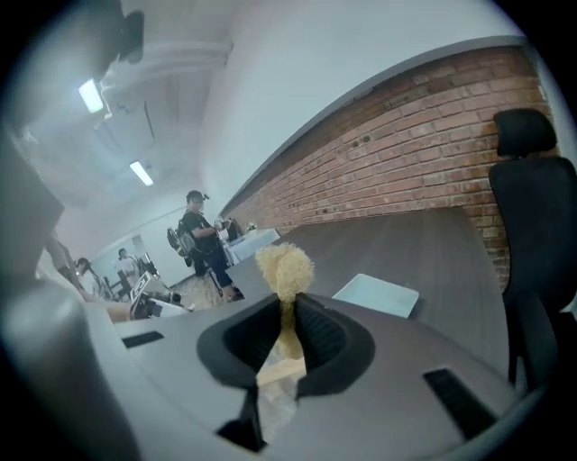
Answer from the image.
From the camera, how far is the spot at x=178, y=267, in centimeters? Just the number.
330.2
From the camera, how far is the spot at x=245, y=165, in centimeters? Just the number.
138.7
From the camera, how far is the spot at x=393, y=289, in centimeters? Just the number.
24.1
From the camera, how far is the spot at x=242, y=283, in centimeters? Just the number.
62.8
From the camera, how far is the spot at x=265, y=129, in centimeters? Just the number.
93.7
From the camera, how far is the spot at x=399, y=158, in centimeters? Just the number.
52.3
